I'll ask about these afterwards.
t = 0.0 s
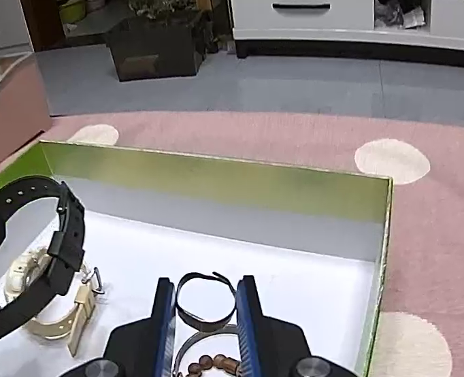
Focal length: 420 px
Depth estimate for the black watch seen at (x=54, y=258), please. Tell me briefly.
Roughly 0.15 m from the viewpoint.
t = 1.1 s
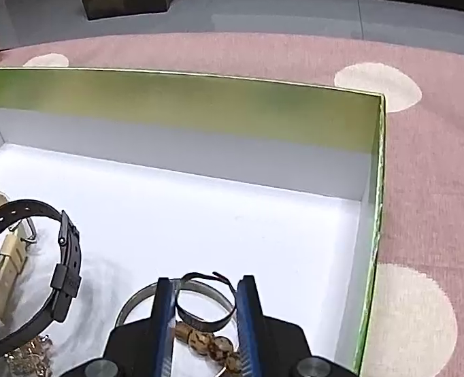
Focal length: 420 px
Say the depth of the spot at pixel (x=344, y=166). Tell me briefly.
0.22 m or so.
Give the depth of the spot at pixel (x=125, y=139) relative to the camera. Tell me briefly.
0.25 m from the camera.
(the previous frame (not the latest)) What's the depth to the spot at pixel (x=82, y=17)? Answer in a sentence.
Its depth is about 3.01 m.
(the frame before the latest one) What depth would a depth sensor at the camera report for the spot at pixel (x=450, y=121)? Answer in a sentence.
Its depth is about 1.27 m.
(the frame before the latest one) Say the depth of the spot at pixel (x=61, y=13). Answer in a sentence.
I'd say 2.76 m.
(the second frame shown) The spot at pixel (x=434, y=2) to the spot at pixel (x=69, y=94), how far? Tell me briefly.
Roughly 1.70 m in a straight line.
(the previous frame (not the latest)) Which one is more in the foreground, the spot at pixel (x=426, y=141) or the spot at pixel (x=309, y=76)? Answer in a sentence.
The nearer one is the spot at pixel (x=426, y=141).
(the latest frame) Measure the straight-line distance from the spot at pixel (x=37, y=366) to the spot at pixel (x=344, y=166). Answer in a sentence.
I get 0.18 m.
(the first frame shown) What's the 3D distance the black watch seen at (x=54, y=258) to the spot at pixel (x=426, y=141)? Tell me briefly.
0.36 m
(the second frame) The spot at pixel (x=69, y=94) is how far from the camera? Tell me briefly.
About 0.24 m.
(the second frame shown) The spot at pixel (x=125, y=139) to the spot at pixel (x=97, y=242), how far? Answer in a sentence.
It's about 0.07 m.
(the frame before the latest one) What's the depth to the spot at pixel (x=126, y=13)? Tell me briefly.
About 2.94 m.
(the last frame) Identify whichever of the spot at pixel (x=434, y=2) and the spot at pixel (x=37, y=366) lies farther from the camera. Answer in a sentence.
The spot at pixel (x=434, y=2) is more distant.
